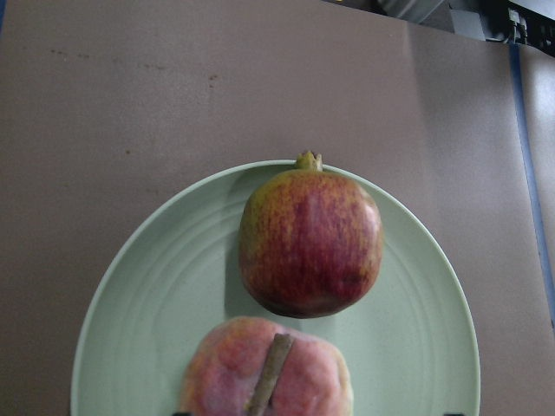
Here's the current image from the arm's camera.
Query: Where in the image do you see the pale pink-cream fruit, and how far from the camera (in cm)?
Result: x=226, y=381, 17.6cm
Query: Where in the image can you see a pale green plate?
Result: x=417, y=329
